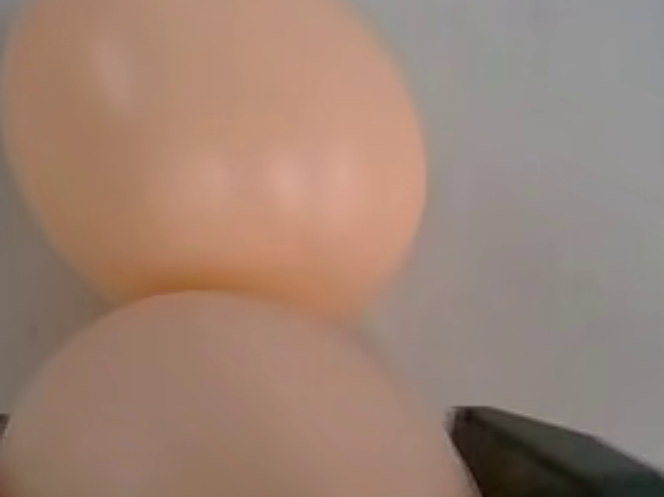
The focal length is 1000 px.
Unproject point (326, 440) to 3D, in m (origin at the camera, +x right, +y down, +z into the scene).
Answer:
(0.000, 0.015, 0.077)

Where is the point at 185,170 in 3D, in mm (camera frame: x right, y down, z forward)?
(-14, -7, 94)

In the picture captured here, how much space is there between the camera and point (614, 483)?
0.251ft

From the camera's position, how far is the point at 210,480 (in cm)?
7.3

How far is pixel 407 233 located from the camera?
111 mm

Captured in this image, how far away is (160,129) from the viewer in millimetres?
94

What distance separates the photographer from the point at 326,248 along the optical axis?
0.101 metres

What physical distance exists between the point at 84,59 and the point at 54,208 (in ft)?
0.049

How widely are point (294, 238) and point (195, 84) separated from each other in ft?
0.057

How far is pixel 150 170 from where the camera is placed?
0.094m

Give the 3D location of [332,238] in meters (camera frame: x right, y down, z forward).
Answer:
(0.000, -0.001, 0.101)

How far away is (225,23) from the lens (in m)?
0.101

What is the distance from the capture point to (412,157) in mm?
111

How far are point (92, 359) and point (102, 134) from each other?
0.024 metres

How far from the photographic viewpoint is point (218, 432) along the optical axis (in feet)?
0.246
